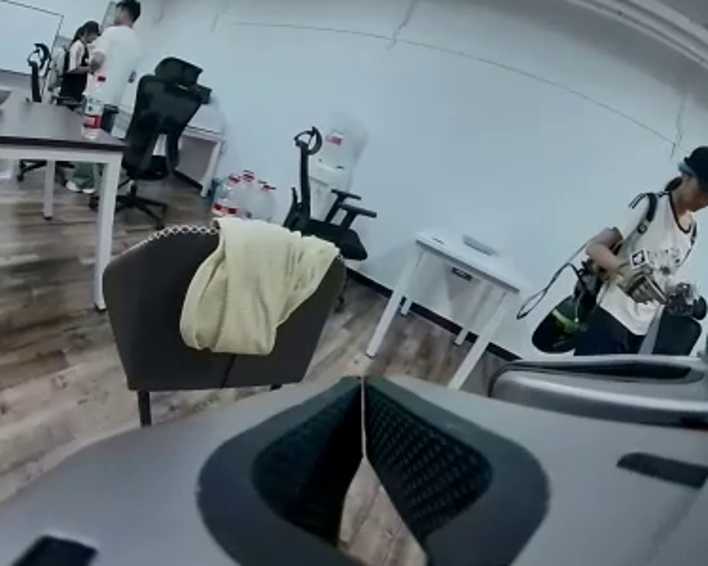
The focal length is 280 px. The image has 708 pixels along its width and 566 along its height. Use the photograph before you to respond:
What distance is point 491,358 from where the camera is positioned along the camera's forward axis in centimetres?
206.8

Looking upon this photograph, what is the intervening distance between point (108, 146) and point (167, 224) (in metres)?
1.376

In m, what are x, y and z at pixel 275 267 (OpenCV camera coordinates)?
(-0.103, -0.019, 0.368)

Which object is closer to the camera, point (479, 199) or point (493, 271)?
point (493, 271)

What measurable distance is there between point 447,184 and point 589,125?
1183mm

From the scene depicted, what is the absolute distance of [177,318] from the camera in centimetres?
39.3

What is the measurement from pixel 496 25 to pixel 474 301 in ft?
7.391

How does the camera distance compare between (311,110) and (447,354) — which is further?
(311,110)

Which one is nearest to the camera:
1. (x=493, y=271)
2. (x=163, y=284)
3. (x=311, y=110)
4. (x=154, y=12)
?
(x=163, y=284)

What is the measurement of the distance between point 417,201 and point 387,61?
49.56 inches

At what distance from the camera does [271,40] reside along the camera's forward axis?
7.586 ft

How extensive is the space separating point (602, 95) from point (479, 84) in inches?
38.02

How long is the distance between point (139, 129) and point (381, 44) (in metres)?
2.038

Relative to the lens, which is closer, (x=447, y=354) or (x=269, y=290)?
(x=269, y=290)

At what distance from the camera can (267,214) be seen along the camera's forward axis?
2.421 m

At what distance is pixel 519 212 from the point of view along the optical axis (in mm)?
1863

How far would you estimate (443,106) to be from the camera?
1.895 metres

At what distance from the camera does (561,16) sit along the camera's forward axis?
4.432 feet

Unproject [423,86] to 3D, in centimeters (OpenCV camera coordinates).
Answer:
(55.6, -156.0, 191.3)

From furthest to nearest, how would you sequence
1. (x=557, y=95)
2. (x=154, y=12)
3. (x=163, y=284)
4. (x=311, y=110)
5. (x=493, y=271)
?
(x=154, y=12) > (x=311, y=110) > (x=557, y=95) > (x=493, y=271) > (x=163, y=284)

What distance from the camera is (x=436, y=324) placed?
2268mm

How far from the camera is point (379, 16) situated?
188.4 centimetres

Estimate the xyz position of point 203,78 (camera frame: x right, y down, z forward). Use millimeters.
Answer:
(-1873, -2433, 2713)
